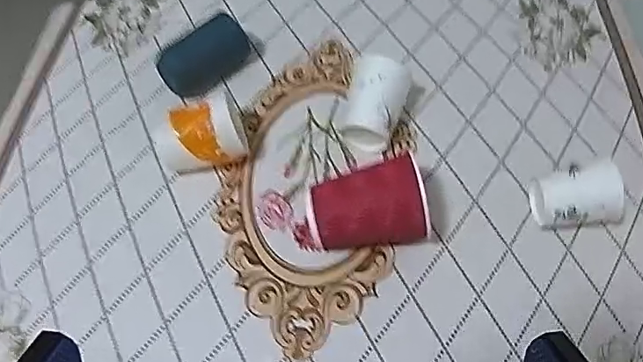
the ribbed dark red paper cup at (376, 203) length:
11 cm.
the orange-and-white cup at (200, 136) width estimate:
10 cm.
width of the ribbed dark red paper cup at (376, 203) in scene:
7 cm.
